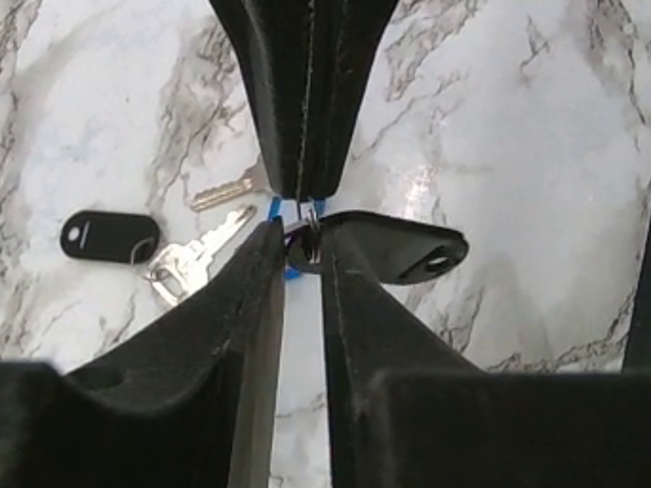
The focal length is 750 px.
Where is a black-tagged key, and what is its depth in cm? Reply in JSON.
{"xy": [120, 237], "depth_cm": 31.8}
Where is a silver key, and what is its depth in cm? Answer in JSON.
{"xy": [179, 269], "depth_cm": 31.0}
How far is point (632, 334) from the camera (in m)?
0.275
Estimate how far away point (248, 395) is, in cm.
9.8
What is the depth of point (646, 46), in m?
0.322
